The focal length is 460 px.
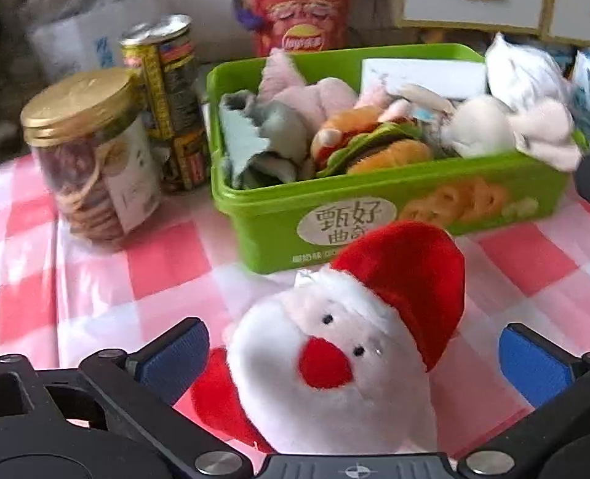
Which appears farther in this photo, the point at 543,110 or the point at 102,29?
the point at 102,29

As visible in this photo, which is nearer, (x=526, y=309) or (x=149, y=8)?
(x=526, y=309)

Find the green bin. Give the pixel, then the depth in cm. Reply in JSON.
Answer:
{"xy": [389, 205], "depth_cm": 26.4}

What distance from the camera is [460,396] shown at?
0.212m

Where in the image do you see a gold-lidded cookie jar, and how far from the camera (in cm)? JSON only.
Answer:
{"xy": [94, 150], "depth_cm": 26.7}

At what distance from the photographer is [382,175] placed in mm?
244

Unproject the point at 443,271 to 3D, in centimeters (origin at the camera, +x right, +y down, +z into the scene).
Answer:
(6.3, 1.4, 19.0)

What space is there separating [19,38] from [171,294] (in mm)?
1045

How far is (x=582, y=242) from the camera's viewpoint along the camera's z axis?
0.928ft

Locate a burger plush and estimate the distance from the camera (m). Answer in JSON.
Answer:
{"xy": [371, 147], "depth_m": 0.271}

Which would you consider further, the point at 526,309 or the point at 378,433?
the point at 526,309

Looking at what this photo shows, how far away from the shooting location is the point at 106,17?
90.0 centimetres

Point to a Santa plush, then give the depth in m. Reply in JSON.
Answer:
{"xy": [351, 347], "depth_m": 0.139}

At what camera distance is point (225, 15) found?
48.52 inches

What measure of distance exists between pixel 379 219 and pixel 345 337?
0.467 ft

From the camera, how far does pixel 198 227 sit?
0.325 metres

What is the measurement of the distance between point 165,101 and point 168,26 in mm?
54

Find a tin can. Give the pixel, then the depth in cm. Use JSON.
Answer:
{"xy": [167, 107], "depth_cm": 30.8}

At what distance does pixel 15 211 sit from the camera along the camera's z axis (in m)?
0.358

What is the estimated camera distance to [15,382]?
0.086 metres

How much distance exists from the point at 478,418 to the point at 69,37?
3.463ft

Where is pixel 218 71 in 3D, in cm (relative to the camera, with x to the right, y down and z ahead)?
(-6.9, -14.5, 38.0)
